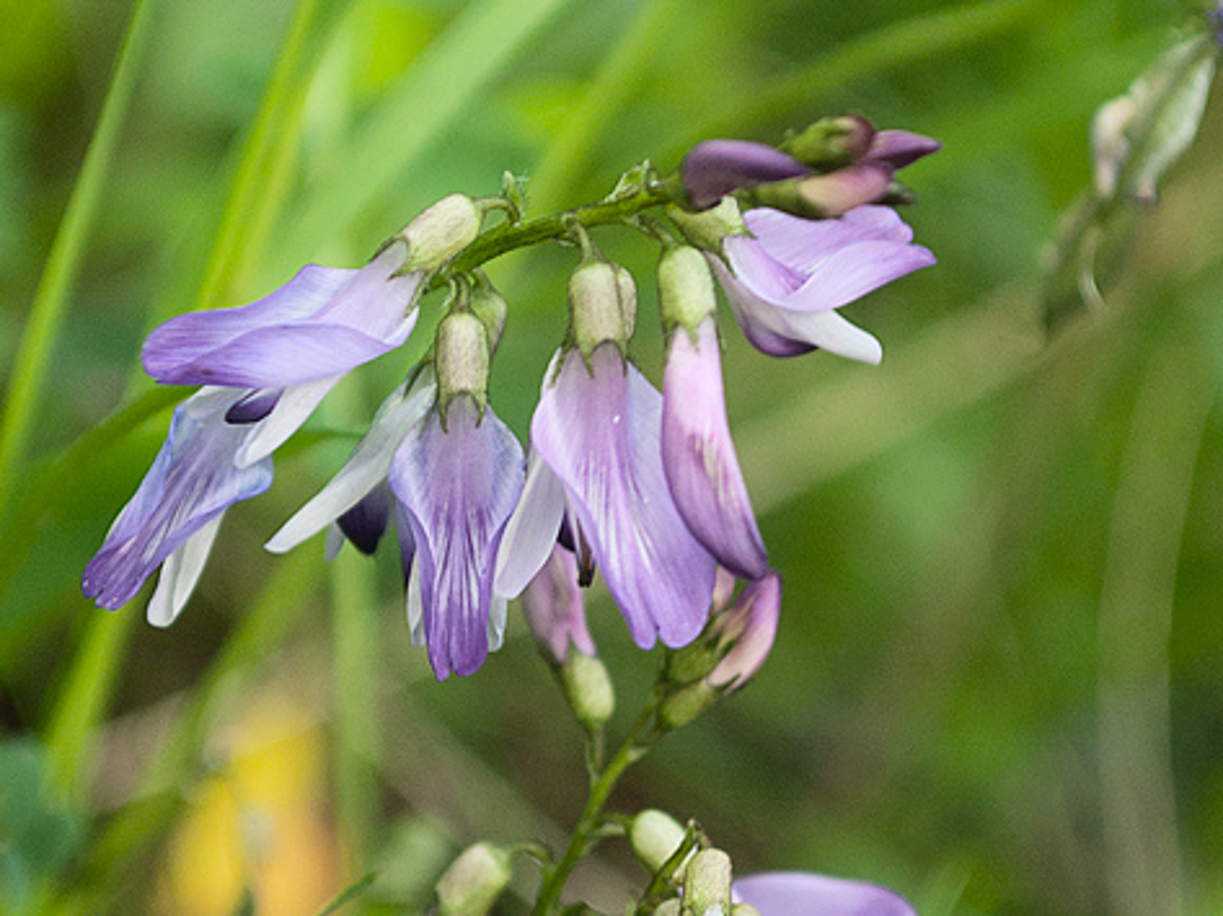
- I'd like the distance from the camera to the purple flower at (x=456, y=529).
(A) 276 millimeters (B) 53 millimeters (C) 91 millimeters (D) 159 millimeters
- (D) 159 millimeters
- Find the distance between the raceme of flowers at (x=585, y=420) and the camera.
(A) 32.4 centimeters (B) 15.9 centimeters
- (B) 15.9 centimeters
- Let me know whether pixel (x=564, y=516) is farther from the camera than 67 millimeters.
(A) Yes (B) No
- (A) Yes
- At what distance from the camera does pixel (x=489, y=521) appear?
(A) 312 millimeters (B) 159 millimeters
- (B) 159 millimeters
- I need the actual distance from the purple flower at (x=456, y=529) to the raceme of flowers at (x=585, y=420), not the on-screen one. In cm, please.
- 0.8 centimeters
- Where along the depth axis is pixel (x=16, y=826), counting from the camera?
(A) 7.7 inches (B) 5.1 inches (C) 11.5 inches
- (A) 7.7 inches
